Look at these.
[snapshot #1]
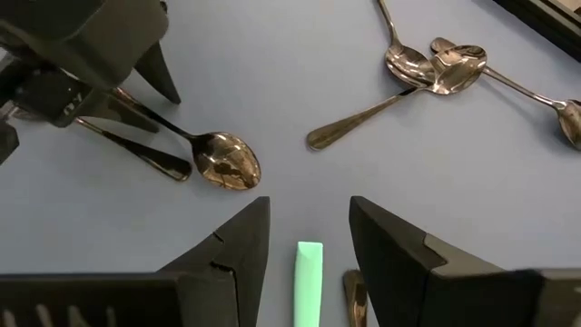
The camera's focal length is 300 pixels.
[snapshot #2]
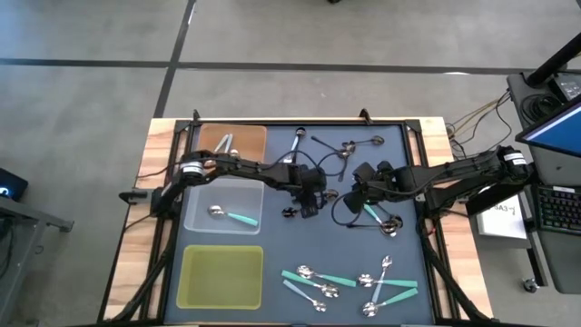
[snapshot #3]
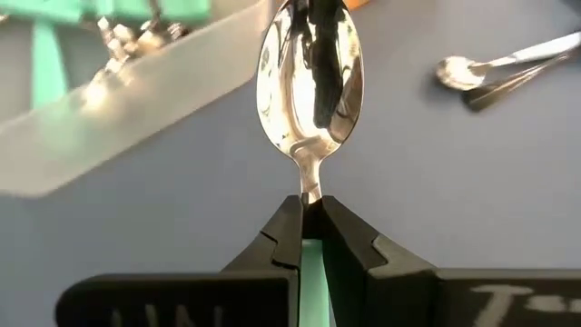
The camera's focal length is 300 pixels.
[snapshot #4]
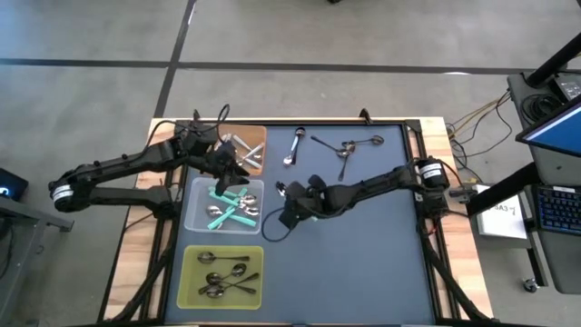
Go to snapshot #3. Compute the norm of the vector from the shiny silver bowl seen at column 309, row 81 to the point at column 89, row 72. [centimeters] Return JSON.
{"answer_cm": 18}
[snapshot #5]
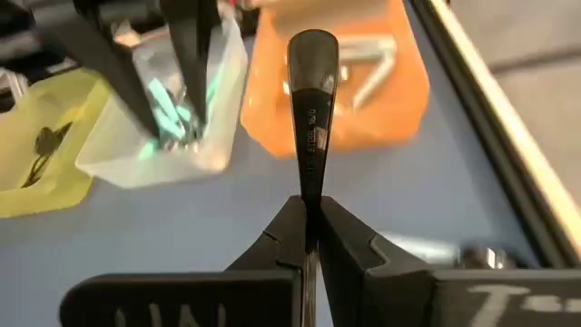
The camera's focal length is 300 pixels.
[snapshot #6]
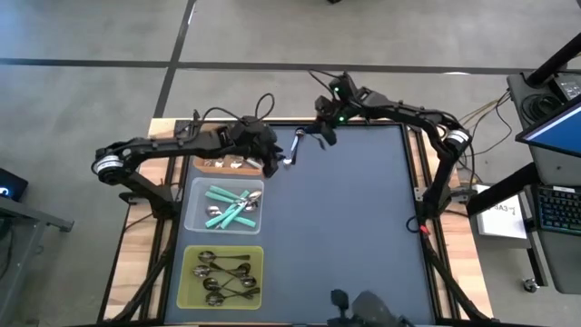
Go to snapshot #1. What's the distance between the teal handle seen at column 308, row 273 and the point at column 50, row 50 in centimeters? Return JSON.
{"answer_cm": 19}
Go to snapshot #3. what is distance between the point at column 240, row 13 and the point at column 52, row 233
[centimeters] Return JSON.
{"answer_cm": 16}
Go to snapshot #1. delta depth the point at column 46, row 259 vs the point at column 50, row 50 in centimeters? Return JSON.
{"answer_cm": 10}
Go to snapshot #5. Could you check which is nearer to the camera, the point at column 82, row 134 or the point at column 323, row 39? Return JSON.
{"answer": "point at column 323, row 39"}
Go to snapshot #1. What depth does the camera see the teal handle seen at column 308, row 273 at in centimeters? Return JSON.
{"answer_cm": 21}
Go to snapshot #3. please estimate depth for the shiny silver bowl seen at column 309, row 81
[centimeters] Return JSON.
{"answer_cm": 10}
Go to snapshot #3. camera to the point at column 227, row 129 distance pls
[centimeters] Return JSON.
{"answer_cm": 20}
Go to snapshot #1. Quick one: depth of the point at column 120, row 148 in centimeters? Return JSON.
{"answer_cm": 24}
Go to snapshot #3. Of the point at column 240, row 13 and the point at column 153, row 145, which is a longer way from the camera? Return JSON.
{"answer": "point at column 153, row 145"}
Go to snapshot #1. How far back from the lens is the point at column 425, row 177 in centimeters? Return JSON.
{"answer_cm": 24}
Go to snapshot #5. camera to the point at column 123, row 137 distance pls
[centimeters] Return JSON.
{"answer_cm": 45}
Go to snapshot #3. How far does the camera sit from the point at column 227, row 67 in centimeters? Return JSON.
{"answer_cm": 18}
